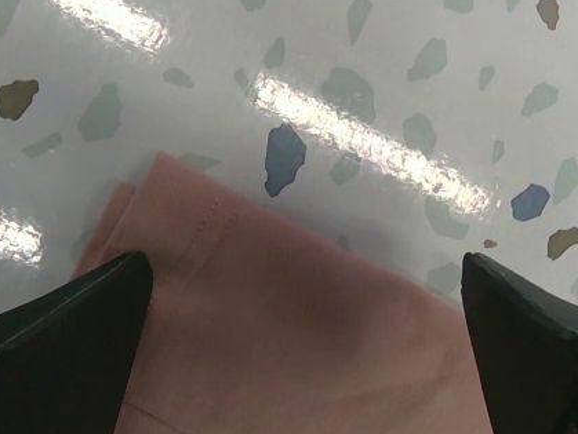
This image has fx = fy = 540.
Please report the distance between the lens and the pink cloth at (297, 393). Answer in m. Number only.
0.171
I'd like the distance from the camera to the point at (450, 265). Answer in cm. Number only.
17.9
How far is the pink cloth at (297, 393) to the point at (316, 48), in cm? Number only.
10.6
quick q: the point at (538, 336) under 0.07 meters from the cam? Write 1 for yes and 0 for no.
0
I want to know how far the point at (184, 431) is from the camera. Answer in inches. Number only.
6.6
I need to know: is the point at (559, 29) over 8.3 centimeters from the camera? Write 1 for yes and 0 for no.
1
